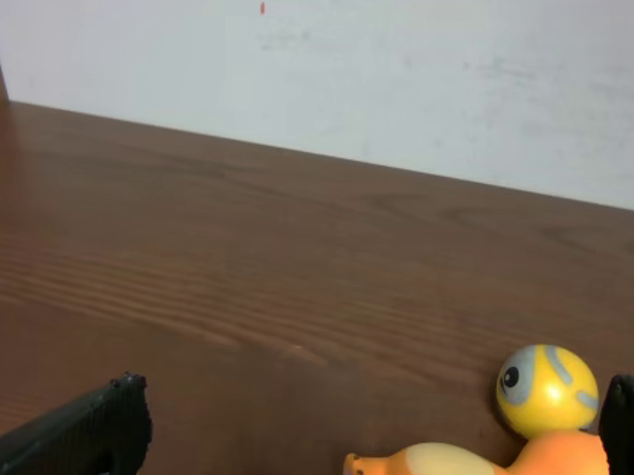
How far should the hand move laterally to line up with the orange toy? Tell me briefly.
Estimate: 3.5 in right.
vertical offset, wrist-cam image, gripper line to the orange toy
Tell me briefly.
Target offset 4.6 in down.
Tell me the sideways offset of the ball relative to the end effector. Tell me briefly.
Best guess: 3.9 in right.
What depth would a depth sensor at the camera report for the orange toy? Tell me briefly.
Looks like 8.4 in.
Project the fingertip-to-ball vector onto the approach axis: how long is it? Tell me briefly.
I'd say 5.1 in.
